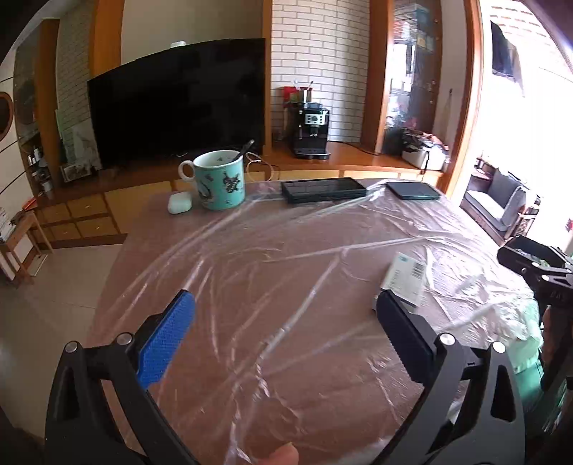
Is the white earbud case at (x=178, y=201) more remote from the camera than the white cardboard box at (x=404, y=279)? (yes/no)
Yes.
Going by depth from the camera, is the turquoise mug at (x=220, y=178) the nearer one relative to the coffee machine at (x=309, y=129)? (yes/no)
Yes.
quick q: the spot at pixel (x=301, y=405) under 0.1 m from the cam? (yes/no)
No.
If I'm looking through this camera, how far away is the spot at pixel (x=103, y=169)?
Relative to the camera, the spot at pixel (x=103, y=169) sits at a depth of 1.143 m.
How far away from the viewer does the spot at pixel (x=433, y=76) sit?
The range from the camera to the spot at pixel (x=433, y=76) is 1.154 m.
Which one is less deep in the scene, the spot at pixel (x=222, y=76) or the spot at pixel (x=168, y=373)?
Of the spot at pixel (x=222, y=76) and the spot at pixel (x=168, y=373), the camera is closer to the spot at pixel (x=168, y=373).
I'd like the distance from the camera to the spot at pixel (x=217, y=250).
Looking through the camera, the spot at pixel (x=217, y=250) is about 0.278 m away.
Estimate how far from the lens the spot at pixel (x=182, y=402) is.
The camera sees the spot at pixel (x=182, y=402) at a depth of 0.129 m.
